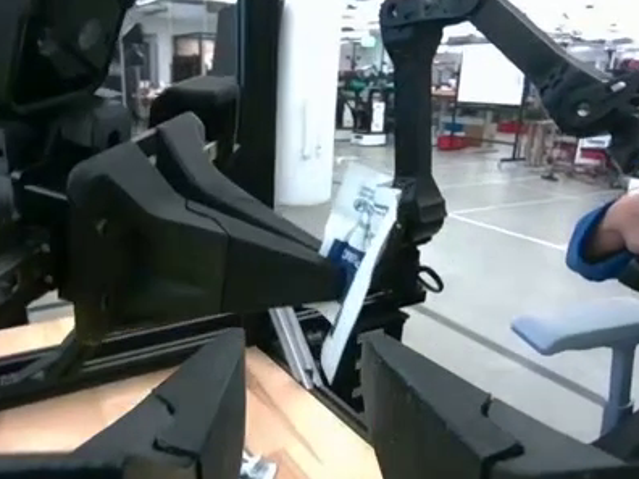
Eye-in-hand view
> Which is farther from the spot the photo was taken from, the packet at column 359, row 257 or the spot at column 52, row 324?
The spot at column 52, row 324.
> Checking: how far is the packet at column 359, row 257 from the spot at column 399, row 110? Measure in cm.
58.8 cm.
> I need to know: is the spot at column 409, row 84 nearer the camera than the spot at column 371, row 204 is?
No.
